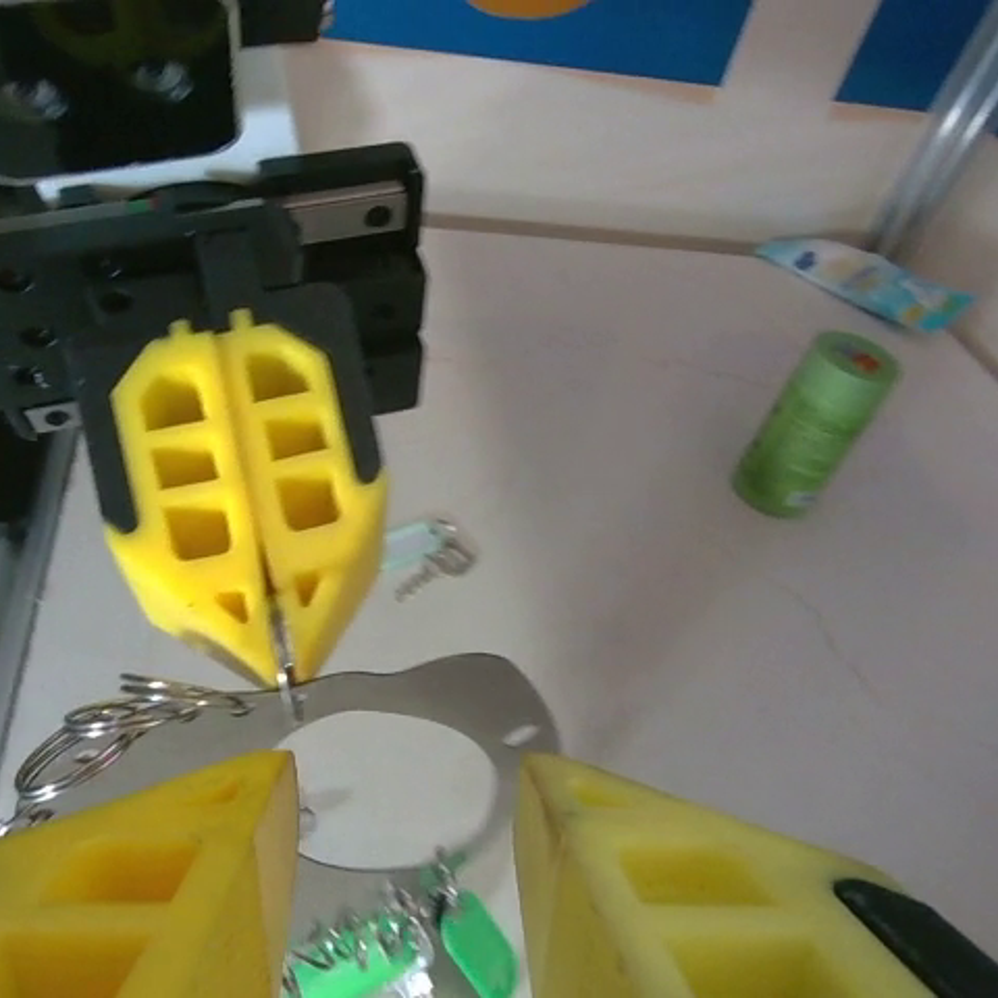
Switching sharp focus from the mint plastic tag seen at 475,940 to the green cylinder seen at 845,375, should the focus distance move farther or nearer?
Farther.

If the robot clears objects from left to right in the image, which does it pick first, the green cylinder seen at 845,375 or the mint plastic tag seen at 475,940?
The mint plastic tag.

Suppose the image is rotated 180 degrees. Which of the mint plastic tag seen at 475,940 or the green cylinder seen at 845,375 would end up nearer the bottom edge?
The green cylinder.

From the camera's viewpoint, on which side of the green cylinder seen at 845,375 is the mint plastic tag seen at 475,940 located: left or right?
Left.

